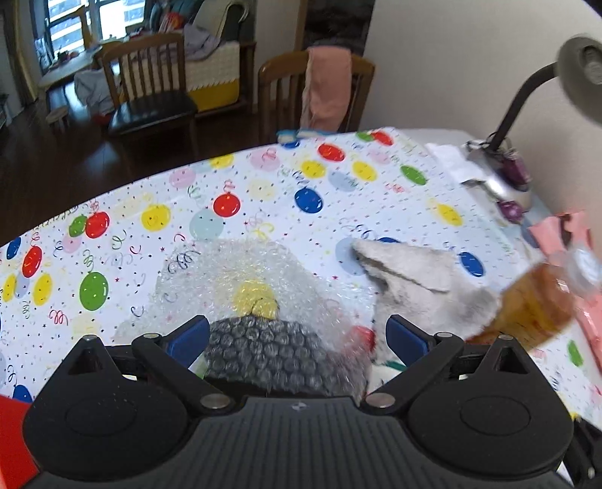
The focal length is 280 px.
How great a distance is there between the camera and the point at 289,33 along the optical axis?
147.8cm

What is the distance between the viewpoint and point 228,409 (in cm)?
5.5

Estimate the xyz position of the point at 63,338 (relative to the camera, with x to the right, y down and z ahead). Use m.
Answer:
(-0.263, 0.098, 0.222)

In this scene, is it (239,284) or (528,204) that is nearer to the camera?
(239,284)

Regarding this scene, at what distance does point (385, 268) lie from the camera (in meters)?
0.303

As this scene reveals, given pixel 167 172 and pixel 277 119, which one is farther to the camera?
pixel 277 119

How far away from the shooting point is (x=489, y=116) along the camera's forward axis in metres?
0.555

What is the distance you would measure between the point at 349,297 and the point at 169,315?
0.190m

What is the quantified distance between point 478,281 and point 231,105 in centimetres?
176.7

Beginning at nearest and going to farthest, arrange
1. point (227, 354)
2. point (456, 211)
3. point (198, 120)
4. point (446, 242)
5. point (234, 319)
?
point (227, 354) → point (234, 319) → point (446, 242) → point (456, 211) → point (198, 120)

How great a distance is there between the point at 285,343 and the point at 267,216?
181 millimetres

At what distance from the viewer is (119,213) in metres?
0.328

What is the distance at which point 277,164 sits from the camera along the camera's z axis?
1.338 ft

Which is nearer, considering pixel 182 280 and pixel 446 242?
pixel 182 280

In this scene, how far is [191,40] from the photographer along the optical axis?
116.3 cm

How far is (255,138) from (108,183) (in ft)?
3.125

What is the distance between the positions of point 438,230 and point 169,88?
5.034ft

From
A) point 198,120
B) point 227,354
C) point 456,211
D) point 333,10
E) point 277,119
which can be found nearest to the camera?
point 227,354

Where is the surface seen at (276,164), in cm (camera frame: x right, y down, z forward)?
(-3.3, -12.9, 40.7)

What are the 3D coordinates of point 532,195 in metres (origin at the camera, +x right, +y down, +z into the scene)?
(0.552, -0.132, 0.482)

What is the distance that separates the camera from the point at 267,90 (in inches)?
28.03

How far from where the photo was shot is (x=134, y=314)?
255 millimetres

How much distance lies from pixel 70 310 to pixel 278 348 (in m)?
0.252
